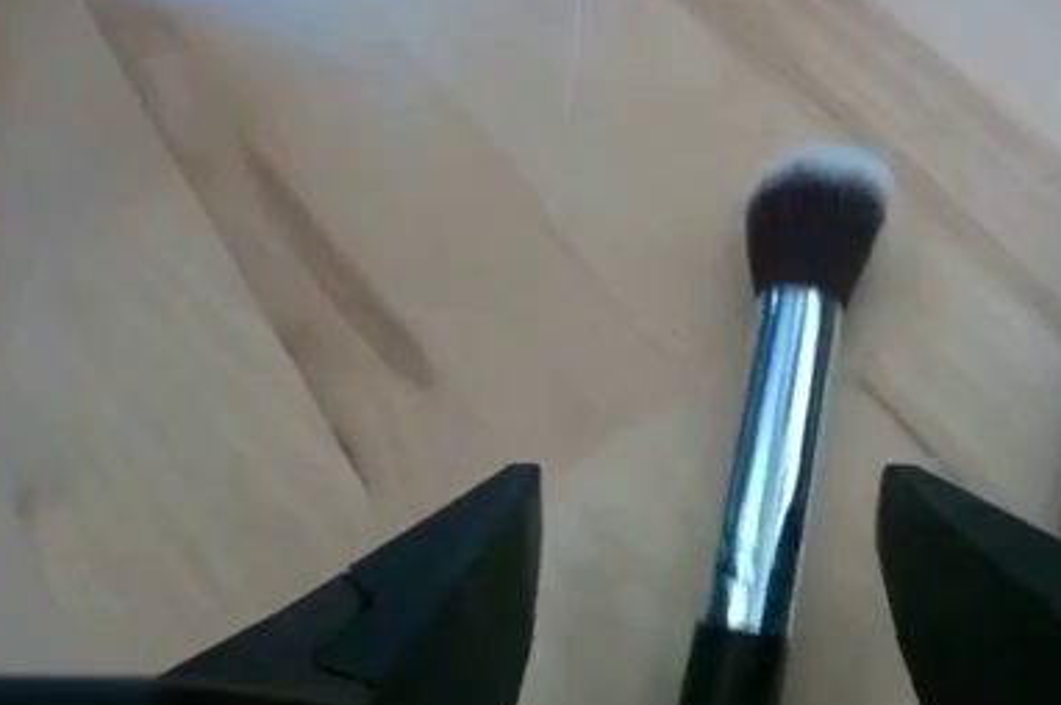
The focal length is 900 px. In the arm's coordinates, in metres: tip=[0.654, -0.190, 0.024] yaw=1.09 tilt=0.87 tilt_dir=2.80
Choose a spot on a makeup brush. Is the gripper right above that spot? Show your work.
Makeup brush: at (790, 364)
Spot straight below the gripper: (726, 531)
Offset right in the image ≈ 0.011 m
Offset up in the image ≈ 0.023 m
Image right, in the arm's axes = (cos(yaw), sin(yaw)) = (cos(1.09), sin(1.09)) = (0.462, 0.887)
Image up, in the arm's axes = (-sin(yaw), cos(yaw)) = (-0.887, 0.462)
Move = offset right × image right + offset up × image up = 0.011 × (0.462, 0.887) + 0.023 × (-0.887, 0.462) = (-0.015, 0.020) m
Goal = tip + move = (0.654, -0.190) + (-0.015, 0.020) = (0.639, -0.170) m
Distance to move = √((-0.015)² + 0.020²) = 0.025 m
Lined up (within 0.02 m)? 0.025 ≥ 0.02, so no
